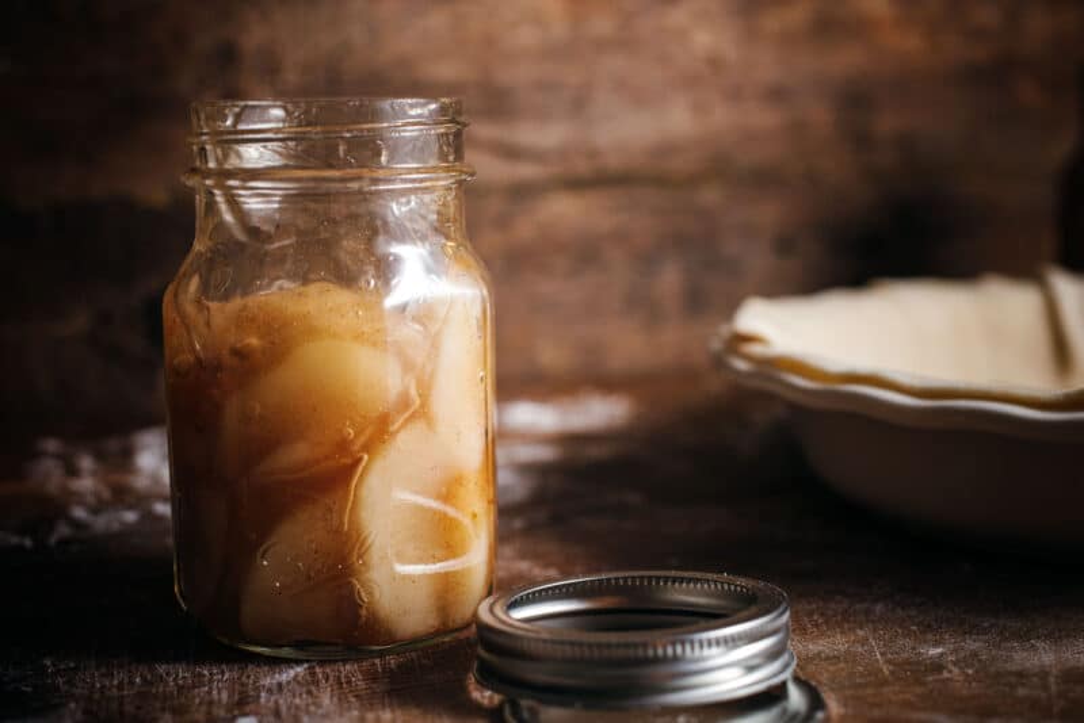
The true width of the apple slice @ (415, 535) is 0.03 metres.
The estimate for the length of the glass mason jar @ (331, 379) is 0.14 metres.
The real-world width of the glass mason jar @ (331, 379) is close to 0.08 metres.
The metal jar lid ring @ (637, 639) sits 0.44 metres from the camera.
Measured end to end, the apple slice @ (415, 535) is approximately 0.05 metres.
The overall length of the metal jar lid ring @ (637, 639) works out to 0.07 metres.
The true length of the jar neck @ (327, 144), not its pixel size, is 0.07 metres.
